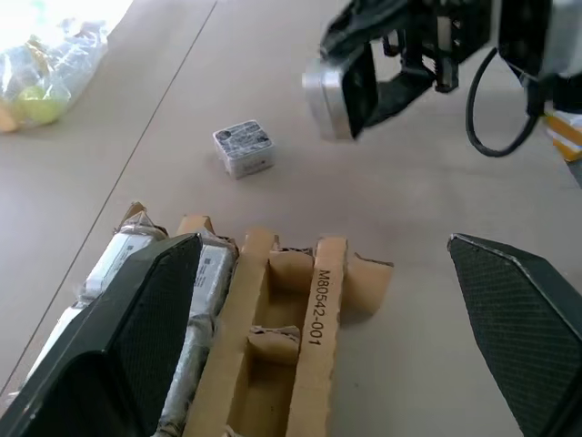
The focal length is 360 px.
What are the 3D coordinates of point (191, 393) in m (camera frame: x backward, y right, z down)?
(-0.162, -0.045, 0.079)

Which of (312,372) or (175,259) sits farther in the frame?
(312,372)

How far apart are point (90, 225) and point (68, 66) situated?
0.183 meters

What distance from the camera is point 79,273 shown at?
0.235 meters

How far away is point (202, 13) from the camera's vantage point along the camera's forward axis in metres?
0.484

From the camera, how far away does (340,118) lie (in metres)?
0.179

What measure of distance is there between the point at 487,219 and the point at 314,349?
0.176m

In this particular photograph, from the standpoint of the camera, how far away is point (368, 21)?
16.8 centimetres

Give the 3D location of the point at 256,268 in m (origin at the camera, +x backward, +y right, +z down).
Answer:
(-0.204, -0.019, 0.027)

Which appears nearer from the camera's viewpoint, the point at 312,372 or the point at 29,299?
the point at 312,372

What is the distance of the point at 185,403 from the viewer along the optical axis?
157mm

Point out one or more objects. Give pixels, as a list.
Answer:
- table [409, 210]

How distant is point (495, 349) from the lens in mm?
80

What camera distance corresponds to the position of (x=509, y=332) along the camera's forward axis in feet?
0.244

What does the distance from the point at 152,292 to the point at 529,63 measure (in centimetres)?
22.2

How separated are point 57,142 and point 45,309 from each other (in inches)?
6.81

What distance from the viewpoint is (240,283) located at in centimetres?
19.8

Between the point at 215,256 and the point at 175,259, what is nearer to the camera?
the point at 175,259
